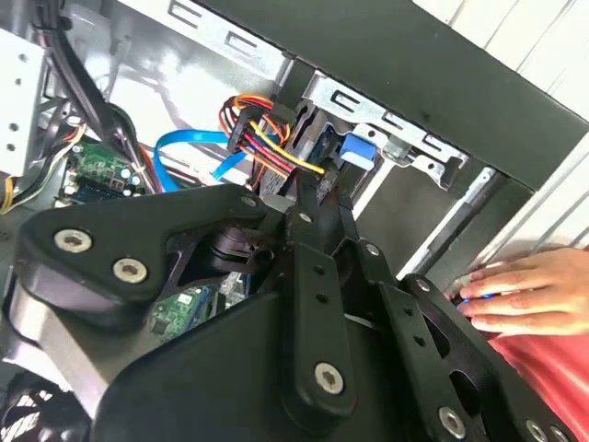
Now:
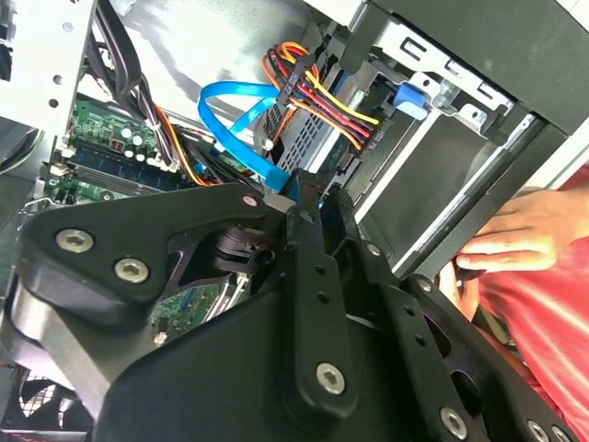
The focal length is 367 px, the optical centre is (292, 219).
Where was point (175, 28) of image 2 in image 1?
[174, 79]
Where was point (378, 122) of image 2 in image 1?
[323, 172]
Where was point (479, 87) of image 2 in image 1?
[425, 139]
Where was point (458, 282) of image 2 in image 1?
hidden
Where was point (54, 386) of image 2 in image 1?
[38, 412]
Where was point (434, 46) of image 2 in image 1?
[367, 99]
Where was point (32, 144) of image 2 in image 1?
[44, 179]
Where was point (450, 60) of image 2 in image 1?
[386, 112]
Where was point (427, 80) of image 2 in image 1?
[372, 131]
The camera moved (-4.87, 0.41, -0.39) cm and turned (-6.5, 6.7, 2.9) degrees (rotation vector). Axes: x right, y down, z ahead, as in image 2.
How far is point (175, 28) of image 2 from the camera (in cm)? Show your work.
In image 1: (174, 79)
Lens distortion: small
With the camera's turn undone = (174, 79) rotated by (6.5, -6.7, -2.9) degrees = (108, 29)
Disparity in x = 108 - 175 = -67 px
Pixels from centre = 108 - 292 = -184 px
Depth = (focal length × move right - pixels from centre × move ahead) / disparity = (367 × (-4.87) - (-184) × (-0.39)) / (-67) = (-1787.29 - 71.76) / (-67) = -1859.05 / (-67) = 27.7 cm
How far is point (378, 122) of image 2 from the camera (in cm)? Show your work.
In image 1: (323, 172)
Lens distortion: small
With the camera's turn undone = (323, 172) rotated by (6.5, -6.7, -2.9) degrees = (277, 129)
Disparity in x = 277 - 378 = -101 px
Pixels from centre = 277 - 292 = -15 px
Depth = (focal length × move right - pixels from centre × move ahead) / disparity = (367 × (-4.87) - (-15) × (-0.39)) / (-101) = (-1787.29 - 5.85) / (-101) = -1793.14 / (-101) = 17.8 cm
